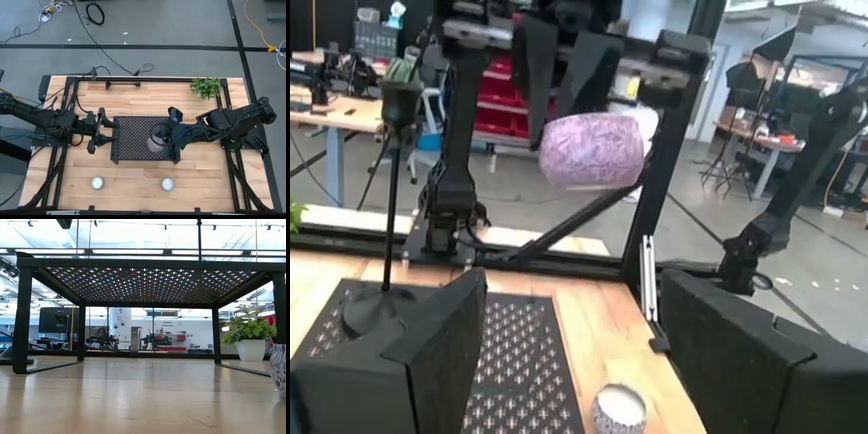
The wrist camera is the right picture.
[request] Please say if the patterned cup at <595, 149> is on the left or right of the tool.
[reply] Right
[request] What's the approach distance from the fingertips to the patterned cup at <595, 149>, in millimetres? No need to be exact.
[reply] 115 mm
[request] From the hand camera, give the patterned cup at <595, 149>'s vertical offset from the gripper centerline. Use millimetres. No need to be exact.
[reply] Up: 19 mm
